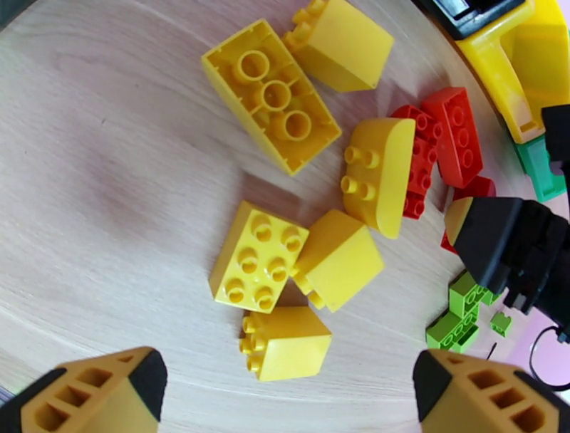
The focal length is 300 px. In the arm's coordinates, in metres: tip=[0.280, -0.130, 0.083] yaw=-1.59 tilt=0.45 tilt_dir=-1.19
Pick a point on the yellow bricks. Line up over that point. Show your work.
Yellow bricks: at (260, 263)
Going straight down, the gripper lands at: (246, 294)
Offset right in the picture: about 0.008 m
Offset up in the picture: about 0.014 m
Picture right, in the arm's axes = (cos(yaw), sin(yaw)) = (cos(-1.59), sin(-1.59)) = (-0.019, -1.000)
Picture up, in the arm's axes = (-sin(yaw), cos(yaw)) = (1.000, -0.019)
Move = offset right * picture right + offset up * picture up = 0.008 * (-0.019, -1.000) + 0.014 * (1.000, -0.019) = (0.014, -0.008) m
Target = tip + move = (0.280, -0.130) + (0.014, -0.008) = (0.294, -0.138) m
Length of the move = sqrt(0.014^2 + (-0.008)^2) = 0.016 m
Already lined up (within 0.02 m)? 0.016 < 0.02, so yes
